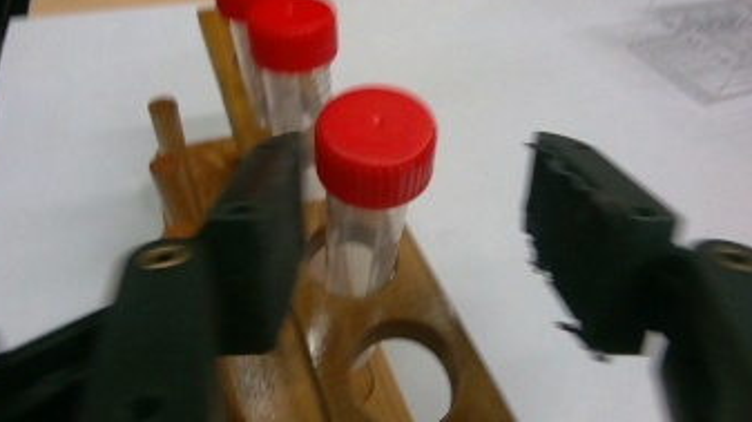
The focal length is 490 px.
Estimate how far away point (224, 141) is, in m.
0.244
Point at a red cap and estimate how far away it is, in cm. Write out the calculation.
Location: (373, 135)
Edge pixels: (315, 148), (434, 148)
Apparent span = 434 - 315 = 119 px
Actual span ≈ 1.9 cm
Depth = focal length * actual span / apparent span = 490 * 1.9 / 119 = 7.8 cm
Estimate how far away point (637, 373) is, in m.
0.192
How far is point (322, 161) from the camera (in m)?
0.078
